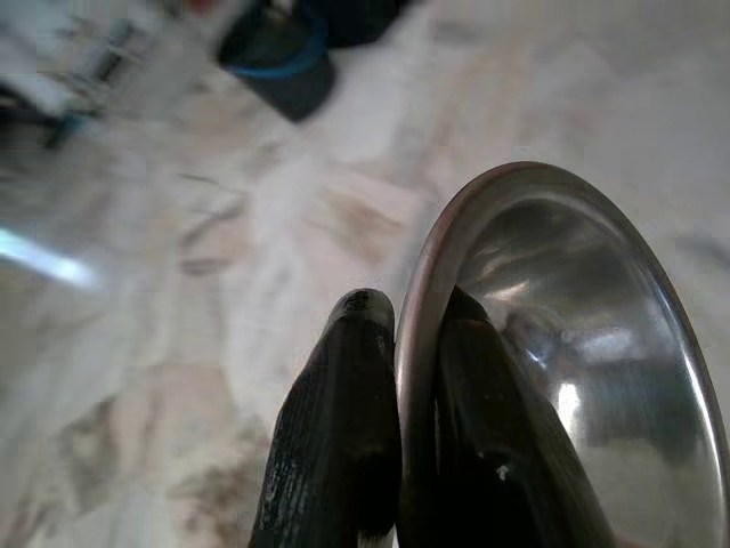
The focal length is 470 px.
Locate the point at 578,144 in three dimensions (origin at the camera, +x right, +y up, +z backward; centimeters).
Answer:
(40.5, 24.7, -88.2)

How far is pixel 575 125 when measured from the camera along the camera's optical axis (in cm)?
89.9

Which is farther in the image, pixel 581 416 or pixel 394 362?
pixel 581 416

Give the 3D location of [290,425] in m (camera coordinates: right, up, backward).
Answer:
(-0.010, -0.020, -0.061)

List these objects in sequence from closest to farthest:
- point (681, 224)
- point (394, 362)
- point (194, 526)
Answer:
point (394, 362)
point (681, 224)
point (194, 526)

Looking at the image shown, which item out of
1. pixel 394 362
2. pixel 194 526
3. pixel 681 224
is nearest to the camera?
pixel 394 362

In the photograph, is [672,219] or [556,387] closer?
[556,387]

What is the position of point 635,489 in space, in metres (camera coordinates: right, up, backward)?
(0.086, -0.069, -0.147)

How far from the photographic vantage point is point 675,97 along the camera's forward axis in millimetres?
841

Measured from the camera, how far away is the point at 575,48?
38.10 inches

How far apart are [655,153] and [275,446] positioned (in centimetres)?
96.8

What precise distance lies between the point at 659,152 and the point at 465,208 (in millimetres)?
918

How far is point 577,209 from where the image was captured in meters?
0.13

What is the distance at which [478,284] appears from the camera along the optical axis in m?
0.14

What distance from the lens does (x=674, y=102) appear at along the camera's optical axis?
84.0 cm

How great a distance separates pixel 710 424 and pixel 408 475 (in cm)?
13.4

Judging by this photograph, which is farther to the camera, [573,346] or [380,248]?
[380,248]

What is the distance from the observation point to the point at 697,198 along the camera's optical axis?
0.81m

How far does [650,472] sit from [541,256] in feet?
0.26

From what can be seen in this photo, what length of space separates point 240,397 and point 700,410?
1.01m

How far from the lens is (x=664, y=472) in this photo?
147 mm

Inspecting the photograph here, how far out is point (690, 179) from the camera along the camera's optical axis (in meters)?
0.81
